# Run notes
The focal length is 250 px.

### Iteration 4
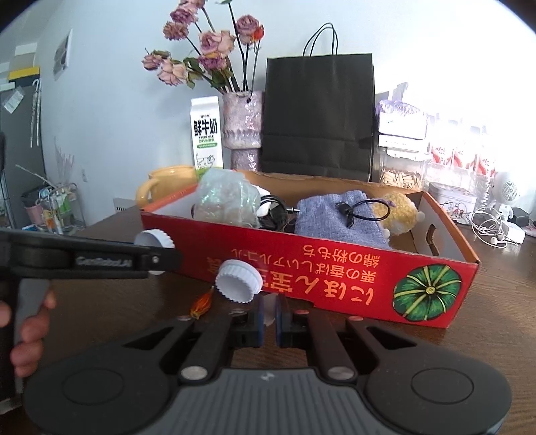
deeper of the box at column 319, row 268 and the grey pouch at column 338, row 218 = the grey pouch
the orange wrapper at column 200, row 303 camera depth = 20.7 cm
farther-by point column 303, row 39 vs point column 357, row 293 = 29.8 cm
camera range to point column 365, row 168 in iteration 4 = 47.9 cm

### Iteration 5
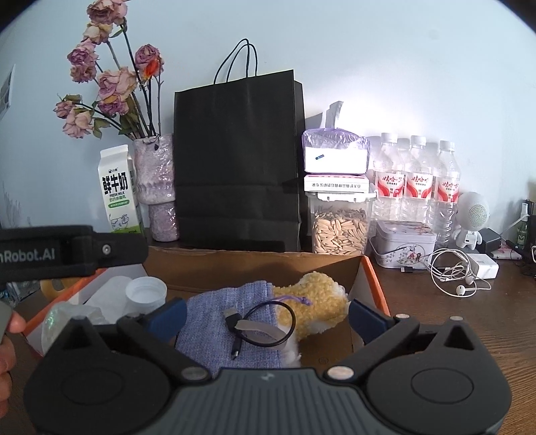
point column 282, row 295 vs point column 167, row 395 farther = point column 282, row 295
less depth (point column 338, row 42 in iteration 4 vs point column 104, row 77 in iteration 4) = point column 338, row 42 in iteration 4
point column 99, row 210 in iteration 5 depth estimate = 73.7 cm

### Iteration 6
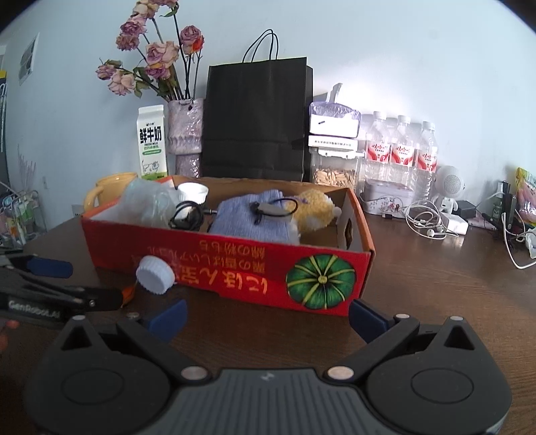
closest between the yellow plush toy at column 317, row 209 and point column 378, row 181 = the yellow plush toy at column 317, row 209
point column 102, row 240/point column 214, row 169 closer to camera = point column 102, row 240
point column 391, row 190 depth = 46.6 cm
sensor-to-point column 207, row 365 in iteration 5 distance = 16.4 cm

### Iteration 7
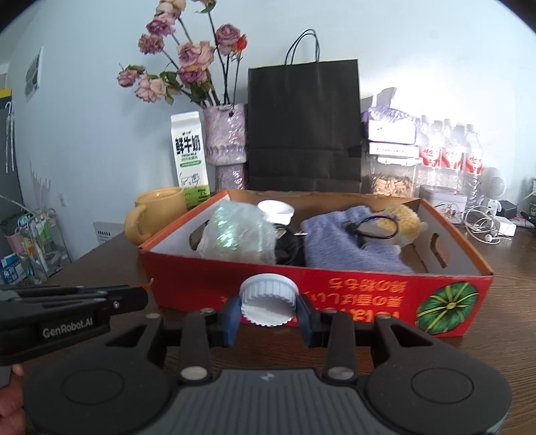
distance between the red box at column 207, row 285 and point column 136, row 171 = 83.4 cm
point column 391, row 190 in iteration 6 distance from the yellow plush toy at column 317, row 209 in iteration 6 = 25.1 cm
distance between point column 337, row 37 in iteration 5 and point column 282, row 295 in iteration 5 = 50.8 cm
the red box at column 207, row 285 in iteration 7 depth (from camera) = 21.0 cm
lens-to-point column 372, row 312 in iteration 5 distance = 10.3 cm
